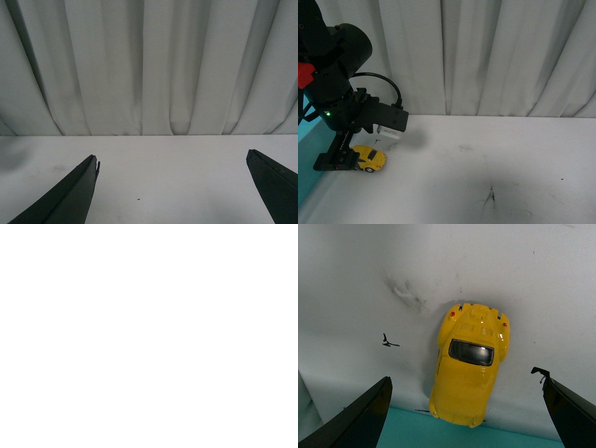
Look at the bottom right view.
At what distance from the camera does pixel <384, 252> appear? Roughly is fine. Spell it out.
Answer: One hundred eighteen millimetres.
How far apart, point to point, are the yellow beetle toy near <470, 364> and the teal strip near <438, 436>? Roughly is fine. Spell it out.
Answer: Ninety-eight millimetres.
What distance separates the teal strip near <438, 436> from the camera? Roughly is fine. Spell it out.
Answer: One hundred sixty-eight millimetres.
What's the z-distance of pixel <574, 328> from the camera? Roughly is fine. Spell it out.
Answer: One hundred twenty-two millimetres.
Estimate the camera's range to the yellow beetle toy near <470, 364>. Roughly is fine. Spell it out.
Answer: One hundred seven millimetres.
